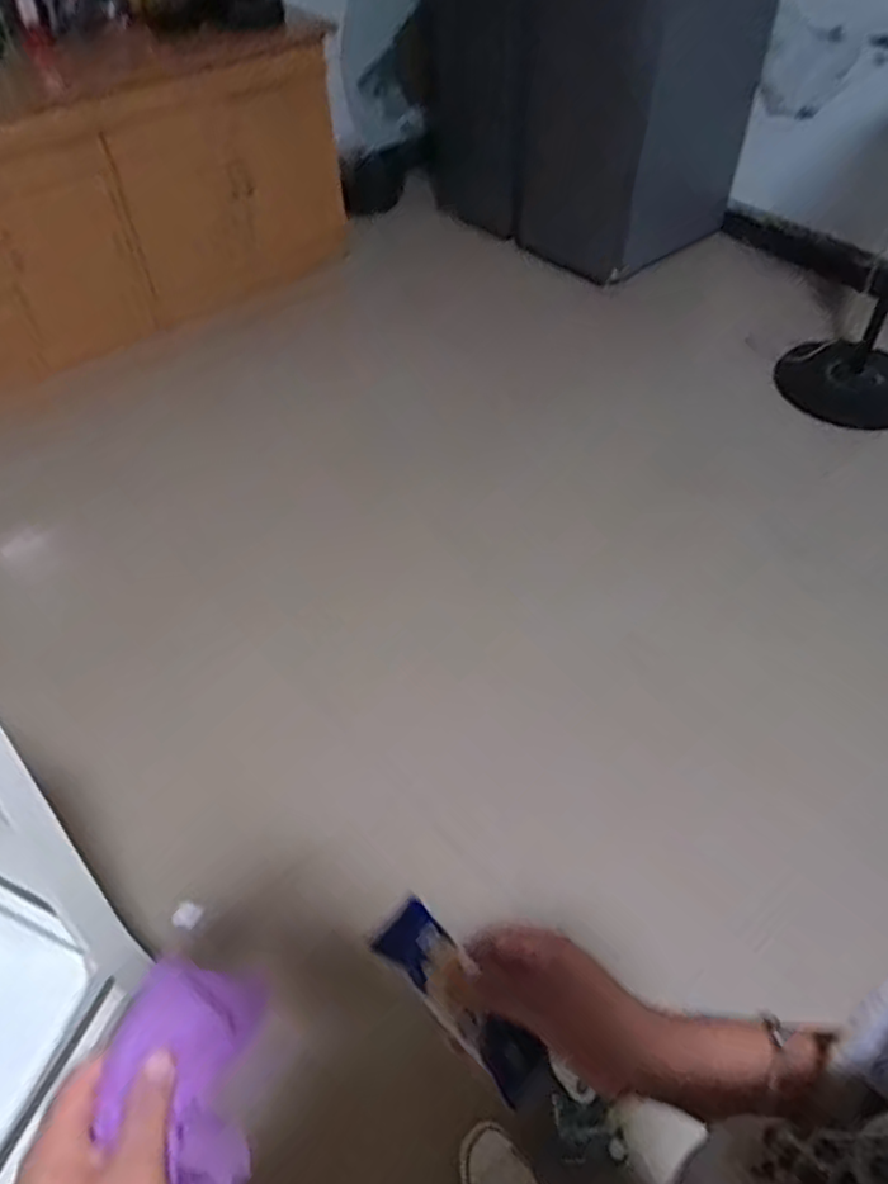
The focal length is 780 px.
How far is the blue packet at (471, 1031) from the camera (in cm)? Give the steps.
Endpoints: (390, 920), (540, 1094)
Real span: about 13.5 cm
Span in the image = sqrt((540 - 390)^2 + (1094 - 920)^2) = 230 px
Depth = focal length * real span / span in the image = 780 * 13.5 / 230 = 45.8 cm
